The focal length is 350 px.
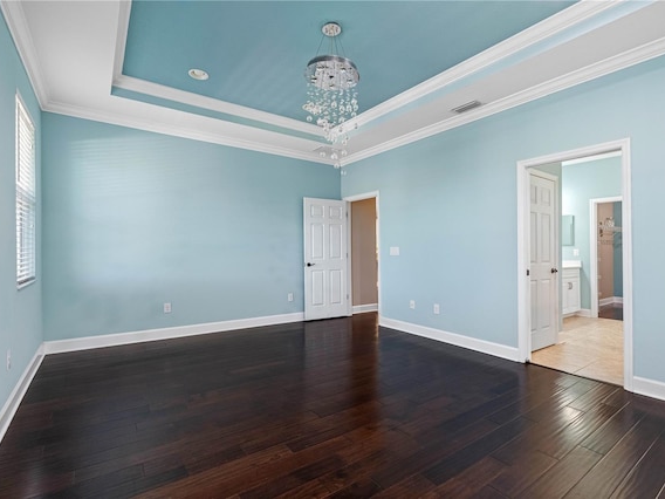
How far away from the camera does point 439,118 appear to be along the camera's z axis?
4218 mm

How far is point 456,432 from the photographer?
87.3 inches

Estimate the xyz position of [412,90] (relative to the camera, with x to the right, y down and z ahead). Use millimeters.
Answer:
(897, -1775, 3868)

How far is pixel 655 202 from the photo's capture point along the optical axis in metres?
2.70

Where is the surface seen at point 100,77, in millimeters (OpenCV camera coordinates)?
(-2210, -1632, 3298)

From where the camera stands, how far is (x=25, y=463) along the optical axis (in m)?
1.93

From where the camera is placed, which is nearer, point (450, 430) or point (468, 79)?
point (450, 430)

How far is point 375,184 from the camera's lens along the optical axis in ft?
18.0

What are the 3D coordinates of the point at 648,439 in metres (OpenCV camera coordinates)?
(1.94, 1.17, 2.12)

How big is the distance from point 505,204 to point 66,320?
5114 millimetres

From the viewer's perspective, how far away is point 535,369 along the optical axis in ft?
11.1

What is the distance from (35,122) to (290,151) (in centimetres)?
315

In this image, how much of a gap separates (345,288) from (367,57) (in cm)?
379

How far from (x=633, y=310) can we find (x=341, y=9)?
131 inches

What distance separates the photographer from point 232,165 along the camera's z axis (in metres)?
5.12

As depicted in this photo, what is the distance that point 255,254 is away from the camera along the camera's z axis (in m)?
5.32

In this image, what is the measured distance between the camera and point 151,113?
4.14 m

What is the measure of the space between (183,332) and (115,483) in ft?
10.1

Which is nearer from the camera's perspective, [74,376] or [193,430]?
[193,430]

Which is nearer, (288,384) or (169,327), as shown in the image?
(288,384)

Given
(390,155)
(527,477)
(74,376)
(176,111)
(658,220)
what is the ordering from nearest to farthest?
(527,477), (658,220), (74,376), (176,111), (390,155)

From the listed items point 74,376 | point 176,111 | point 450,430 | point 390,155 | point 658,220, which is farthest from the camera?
point 390,155

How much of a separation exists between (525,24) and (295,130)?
3.04m
